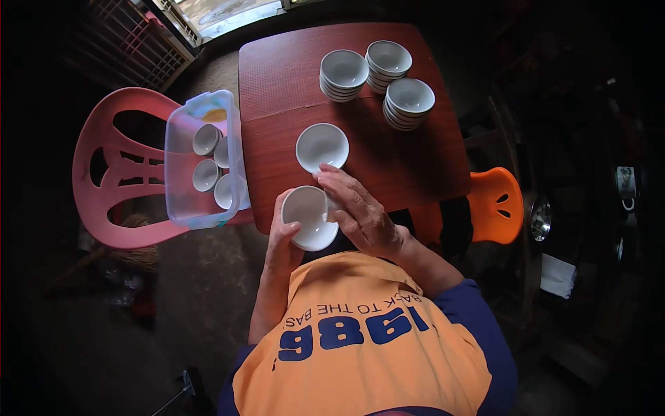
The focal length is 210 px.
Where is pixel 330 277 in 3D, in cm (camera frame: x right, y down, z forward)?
(0.3, 13.4, 37.3)

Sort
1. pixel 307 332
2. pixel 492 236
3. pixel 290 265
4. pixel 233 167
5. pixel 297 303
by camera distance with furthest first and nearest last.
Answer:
pixel 492 236
pixel 233 167
pixel 290 265
pixel 297 303
pixel 307 332

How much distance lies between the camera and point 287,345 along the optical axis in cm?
23.2

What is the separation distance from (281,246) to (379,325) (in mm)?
175

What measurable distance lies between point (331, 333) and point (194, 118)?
2.091 ft

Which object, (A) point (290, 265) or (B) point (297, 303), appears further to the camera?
(A) point (290, 265)

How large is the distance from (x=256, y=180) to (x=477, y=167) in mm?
1008

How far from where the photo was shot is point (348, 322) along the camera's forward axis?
0.247m

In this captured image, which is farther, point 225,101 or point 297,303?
point 225,101

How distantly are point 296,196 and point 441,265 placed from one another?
274 millimetres

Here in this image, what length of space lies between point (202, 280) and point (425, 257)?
1160 millimetres

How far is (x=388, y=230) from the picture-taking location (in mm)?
277

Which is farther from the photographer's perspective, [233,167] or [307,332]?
[233,167]

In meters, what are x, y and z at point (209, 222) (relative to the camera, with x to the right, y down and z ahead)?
(-0.277, 0.044, 0.441)

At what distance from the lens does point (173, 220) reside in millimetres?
433

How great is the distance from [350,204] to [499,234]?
27.97 inches

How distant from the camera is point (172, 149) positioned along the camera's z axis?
19.31 inches

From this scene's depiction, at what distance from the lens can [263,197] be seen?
48.0 cm

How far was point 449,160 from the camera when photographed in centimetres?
46.4

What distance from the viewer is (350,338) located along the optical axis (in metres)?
0.218

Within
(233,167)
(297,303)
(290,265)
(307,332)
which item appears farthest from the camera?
(233,167)

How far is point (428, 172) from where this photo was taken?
46.7 cm

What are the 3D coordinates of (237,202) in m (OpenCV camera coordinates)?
(-0.195, -0.003, 0.427)
